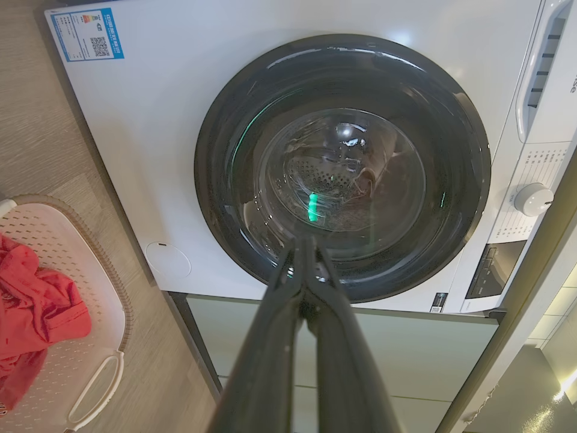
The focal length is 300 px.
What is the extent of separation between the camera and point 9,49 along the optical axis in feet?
1.428

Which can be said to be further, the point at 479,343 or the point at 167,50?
the point at 479,343

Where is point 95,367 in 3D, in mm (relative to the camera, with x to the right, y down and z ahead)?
(-291, 227, 463)

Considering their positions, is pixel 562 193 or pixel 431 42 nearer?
pixel 431 42

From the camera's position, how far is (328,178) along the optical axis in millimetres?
524

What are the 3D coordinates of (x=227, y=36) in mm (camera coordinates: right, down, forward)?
(-85, -251, 409)

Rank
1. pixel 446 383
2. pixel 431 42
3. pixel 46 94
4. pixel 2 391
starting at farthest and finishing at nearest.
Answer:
pixel 446 383 > pixel 46 94 > pixel 2 391 > pixel 431 42

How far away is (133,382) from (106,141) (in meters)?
0.588

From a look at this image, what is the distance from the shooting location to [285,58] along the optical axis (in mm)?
386

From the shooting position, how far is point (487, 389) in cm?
74.5

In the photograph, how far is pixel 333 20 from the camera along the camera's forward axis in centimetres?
36.8

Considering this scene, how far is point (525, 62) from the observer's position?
1.131 feet

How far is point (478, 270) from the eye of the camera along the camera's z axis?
55.6 cm

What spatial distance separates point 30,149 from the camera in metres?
0.481

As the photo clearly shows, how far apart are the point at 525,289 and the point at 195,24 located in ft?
2.512

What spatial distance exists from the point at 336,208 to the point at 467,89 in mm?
285

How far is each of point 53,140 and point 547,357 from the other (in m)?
1.945

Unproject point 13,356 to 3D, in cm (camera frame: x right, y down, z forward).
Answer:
(-37.6, 19.2, 41.7)

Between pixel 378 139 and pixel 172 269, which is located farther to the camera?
pixel 172 269

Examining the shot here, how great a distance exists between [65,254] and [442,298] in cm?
68.9

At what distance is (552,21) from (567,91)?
0.096 meters

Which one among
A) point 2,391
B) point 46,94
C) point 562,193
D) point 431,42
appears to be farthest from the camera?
point 46,94

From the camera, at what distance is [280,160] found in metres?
0.516
